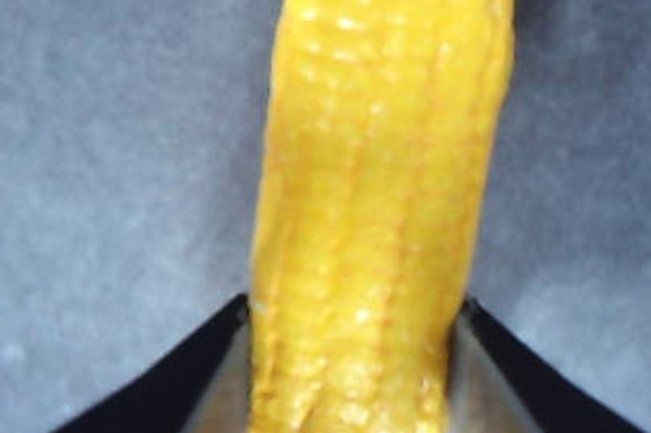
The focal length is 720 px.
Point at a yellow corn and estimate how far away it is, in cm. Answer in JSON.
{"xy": [395, 39], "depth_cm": 10.7}
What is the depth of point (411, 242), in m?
0.112
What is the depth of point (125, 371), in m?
0.165
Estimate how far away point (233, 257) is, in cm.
15.5
